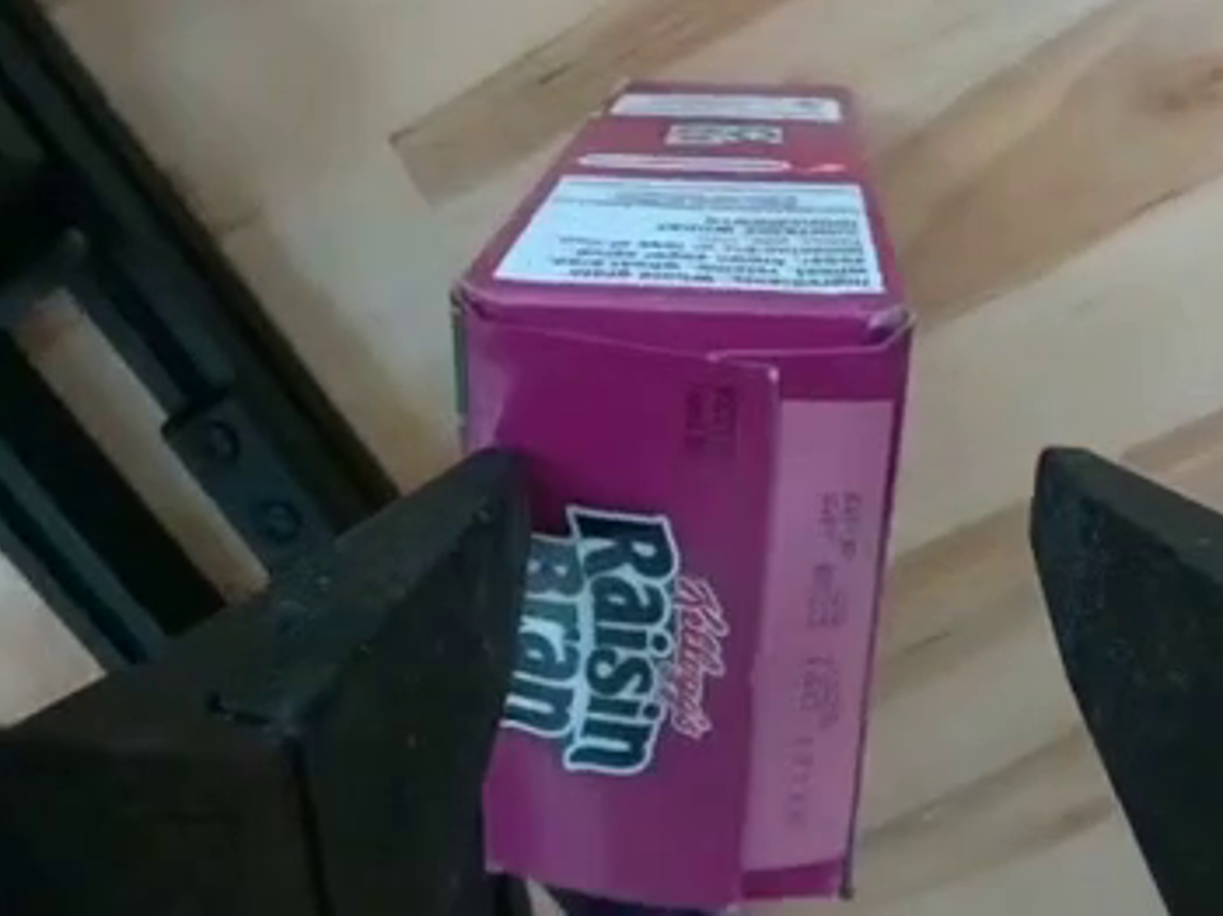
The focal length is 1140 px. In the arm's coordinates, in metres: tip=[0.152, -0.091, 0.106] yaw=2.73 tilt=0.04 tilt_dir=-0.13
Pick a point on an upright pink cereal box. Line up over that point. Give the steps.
Upright pink cereal box: pixel (690, 480)
Where the gripper would land: (785, 494)
Gap right in the image ~ -0.009 m
Gap up in the image ~ 0.004 m
Image right, in the arm's axes = (cos(yaw), sin(yaw)) = (cos(2.73), sin(2.73)) = (-0.916, 0.400)
Image up, in the arm's axes = (-sin(yaw), cos(yaw)) = (-0.400, -0.916)
Move = gap right * image right + gap up * image up = -0.009 * (-0.916, 0.400) + 0.004 * (-0.400, -0.916) = (0.007, -0.007) m
Goal = tip + move = (0.152, -0.091) + (0.007, -0.007) = (0.159, -0.098) m
Length of the move = sqrt(0.007**2 + (-0.007)**2) = 0.010 m
Lined up to begin with (within 0.02 m)? 0.010 < 0.02, so yes
